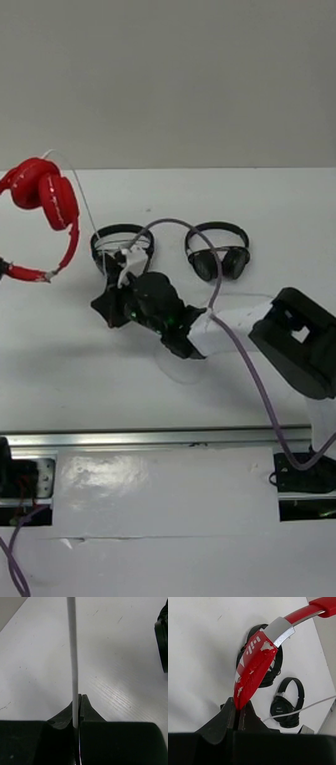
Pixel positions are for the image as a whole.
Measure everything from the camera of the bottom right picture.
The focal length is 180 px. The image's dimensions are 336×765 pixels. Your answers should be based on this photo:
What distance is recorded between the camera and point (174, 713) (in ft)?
1.24

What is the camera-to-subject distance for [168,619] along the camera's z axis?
0.33 m

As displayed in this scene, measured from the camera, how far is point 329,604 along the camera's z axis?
10.6cm

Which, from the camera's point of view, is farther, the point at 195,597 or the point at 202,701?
the point at 202,701

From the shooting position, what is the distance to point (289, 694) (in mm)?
655

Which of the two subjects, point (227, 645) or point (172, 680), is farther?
point (227, 645)

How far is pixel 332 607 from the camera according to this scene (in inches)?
4.13

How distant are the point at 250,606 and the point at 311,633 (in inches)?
12.22

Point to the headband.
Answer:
[255, 668]

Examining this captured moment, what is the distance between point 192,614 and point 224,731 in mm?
339

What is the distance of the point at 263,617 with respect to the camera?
49.8 centimetres

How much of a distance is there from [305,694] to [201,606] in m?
0.52

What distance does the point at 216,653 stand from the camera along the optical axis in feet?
1.37

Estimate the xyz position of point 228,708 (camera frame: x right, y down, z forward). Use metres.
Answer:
(-0.015, 0.017, 0.116)

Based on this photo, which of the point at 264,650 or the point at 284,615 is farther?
the point at 284,615

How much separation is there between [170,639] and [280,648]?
1.014ft

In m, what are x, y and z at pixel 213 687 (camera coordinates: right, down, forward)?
(-0.091, 0.014, 0.432)

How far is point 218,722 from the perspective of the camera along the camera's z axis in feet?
0.30
